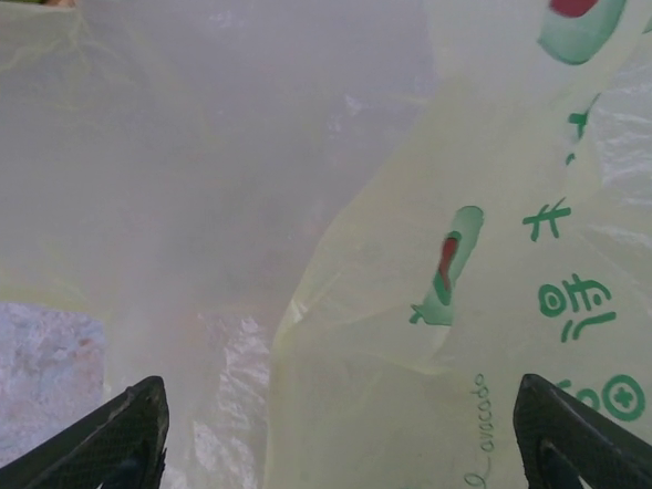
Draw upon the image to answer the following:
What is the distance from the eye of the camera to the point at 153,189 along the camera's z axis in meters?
0.26

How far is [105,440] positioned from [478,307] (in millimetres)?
184

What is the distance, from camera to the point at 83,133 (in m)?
0.29

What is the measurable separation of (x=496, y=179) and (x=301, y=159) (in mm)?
115

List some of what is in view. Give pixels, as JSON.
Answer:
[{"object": "puckered film", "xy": [440, 309]}]

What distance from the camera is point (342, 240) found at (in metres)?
0.24

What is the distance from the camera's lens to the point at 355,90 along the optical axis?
11.71 inches

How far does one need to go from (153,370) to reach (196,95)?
192 mm

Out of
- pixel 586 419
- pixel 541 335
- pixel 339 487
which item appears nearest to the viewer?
pixel 586 419

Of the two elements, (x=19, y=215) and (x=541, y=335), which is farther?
(x=19, y=215)

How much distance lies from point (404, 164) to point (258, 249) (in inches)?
3.91

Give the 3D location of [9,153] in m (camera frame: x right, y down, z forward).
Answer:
(-0.211, -0.061, 0.288)

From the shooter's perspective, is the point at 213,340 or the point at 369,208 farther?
the point at 369,208

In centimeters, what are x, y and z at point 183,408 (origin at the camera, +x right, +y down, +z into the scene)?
(-6.5, 7.4, 19.7)

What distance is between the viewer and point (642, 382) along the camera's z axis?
7.33 inches

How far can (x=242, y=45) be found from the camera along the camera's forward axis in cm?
33.1

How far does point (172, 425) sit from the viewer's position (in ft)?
0.63

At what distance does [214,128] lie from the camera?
11.29 inches
